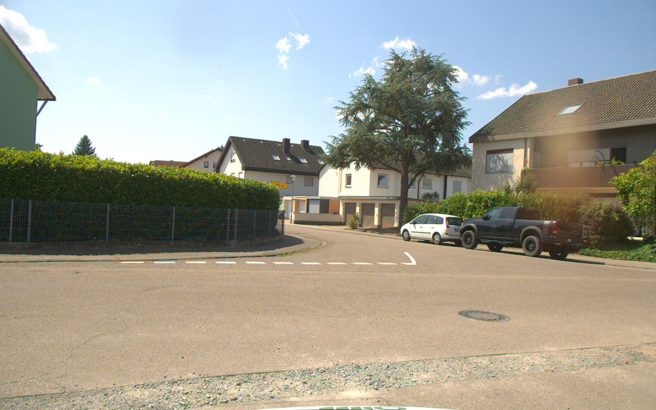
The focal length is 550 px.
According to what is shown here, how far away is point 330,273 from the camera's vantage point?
12214 millimetres

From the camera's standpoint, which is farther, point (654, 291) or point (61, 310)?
point (654, 291)

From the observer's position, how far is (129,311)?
703cm

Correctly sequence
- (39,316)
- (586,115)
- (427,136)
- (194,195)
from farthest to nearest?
1. (427,136)
2. (586,115)
3. (194,195)
4. (39,316)

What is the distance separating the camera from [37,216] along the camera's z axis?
580 inches

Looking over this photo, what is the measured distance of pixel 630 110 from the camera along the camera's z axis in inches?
1209

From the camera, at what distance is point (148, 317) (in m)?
6.75

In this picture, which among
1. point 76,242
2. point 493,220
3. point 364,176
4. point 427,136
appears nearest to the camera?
point 76,242

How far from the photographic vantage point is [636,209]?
78.9ft

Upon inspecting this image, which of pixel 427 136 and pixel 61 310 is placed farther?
pixel 427 136

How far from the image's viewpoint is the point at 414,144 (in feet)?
123

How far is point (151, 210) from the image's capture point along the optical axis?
1726cm

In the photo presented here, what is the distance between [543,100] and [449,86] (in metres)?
6.73

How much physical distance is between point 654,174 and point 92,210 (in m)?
22.7

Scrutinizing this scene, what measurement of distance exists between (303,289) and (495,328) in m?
3.30

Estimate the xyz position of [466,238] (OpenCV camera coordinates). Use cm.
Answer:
(641, 171, 2658)

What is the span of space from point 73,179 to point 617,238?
23.2m

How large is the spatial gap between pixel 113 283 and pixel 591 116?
3077cm

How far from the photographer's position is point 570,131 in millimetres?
32896

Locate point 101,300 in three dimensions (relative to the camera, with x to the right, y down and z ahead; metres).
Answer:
(-3.20, 1.30, 7.62)

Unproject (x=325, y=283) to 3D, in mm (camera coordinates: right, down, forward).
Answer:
(-147, 1454, 10349)

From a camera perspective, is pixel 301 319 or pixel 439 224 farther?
pixel 439 224

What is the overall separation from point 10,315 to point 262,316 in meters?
2.98
